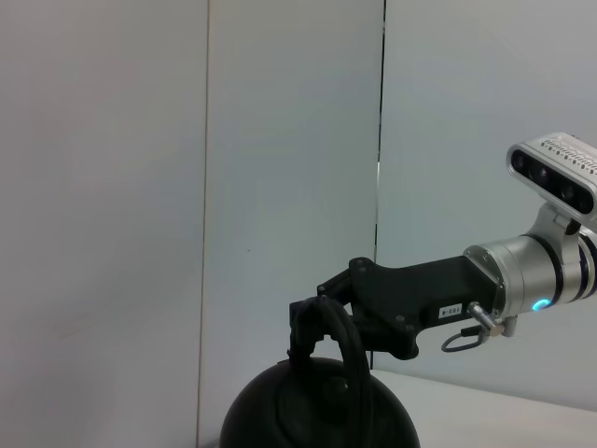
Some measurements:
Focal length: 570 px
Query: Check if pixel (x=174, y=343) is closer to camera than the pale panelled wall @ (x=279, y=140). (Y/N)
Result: Y.
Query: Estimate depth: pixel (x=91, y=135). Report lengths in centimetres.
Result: 48.5
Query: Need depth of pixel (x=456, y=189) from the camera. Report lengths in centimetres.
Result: 87.8
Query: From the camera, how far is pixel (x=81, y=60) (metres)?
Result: 0.474
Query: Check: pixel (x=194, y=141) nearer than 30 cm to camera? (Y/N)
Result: N.
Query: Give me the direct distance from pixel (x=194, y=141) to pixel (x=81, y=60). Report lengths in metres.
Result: 0.144
